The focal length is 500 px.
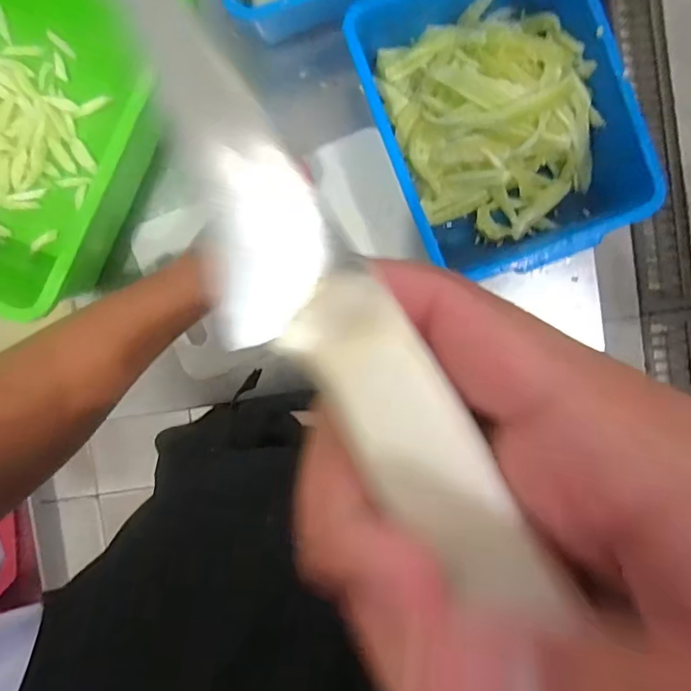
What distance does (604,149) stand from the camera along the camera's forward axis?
52.6 cm

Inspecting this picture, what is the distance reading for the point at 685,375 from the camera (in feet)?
4.86

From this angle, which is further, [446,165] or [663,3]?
[663,3]

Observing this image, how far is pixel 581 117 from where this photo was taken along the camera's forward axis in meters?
0.51

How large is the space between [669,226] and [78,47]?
153.6 centimetres

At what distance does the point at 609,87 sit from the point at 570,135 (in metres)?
0.06

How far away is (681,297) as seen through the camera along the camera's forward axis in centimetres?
145.6

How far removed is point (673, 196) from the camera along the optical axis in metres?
1.42

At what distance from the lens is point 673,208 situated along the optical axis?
1.43 meters

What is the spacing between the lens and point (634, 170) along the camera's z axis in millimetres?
494

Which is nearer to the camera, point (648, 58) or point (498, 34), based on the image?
point (498, 34)

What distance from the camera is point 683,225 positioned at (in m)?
1.43

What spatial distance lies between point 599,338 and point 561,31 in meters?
0.34

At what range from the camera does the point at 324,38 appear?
540 millimetres

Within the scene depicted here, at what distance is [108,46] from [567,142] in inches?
25.67

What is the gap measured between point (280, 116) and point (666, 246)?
1.35m

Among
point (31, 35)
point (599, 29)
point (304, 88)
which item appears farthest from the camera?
point (31, 35)

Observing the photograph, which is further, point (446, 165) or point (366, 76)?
point (446, 165)

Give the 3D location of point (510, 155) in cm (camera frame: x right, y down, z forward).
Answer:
(17.3, -20.0, 51.5)

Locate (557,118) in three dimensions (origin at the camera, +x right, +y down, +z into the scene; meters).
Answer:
(0.216, -0.231, 0.498)

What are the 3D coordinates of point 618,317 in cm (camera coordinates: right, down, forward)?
(76.6, -8.3, 140.5)

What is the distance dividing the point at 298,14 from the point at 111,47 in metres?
0.38

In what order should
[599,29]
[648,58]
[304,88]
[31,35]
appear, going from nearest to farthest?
[599,29], [304,88], [31,35], [648,58]
